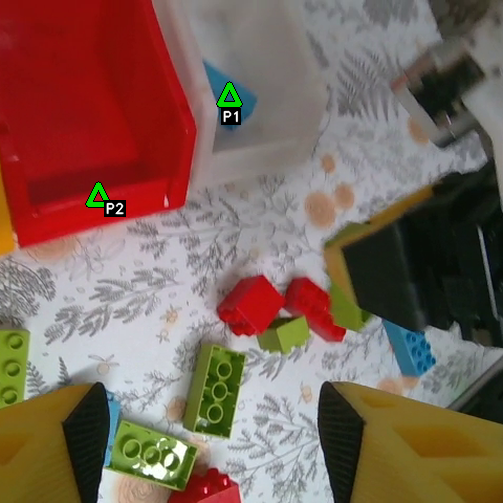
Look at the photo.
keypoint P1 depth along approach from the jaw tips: 29.7cm
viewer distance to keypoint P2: 26.4cm
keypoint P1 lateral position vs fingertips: 1.7cm right
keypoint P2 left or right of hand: Left
